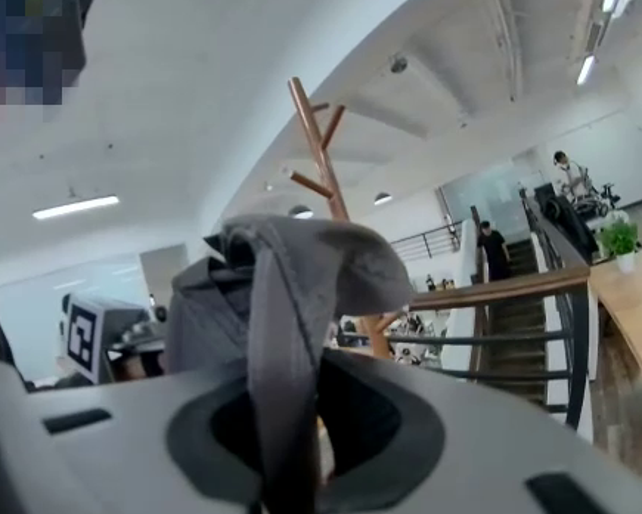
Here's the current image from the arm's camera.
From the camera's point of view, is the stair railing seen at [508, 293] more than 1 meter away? no
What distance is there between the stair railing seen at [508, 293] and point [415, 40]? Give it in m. 3.32 meters
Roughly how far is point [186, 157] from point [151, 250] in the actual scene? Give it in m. 1.87 meters
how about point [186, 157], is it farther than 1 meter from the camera yes
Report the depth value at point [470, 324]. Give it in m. 3.39 meters
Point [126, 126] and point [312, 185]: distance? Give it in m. 3.35 meters
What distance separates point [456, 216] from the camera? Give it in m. 5.63 meters
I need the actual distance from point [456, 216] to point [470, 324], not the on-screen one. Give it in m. 3.41 meters
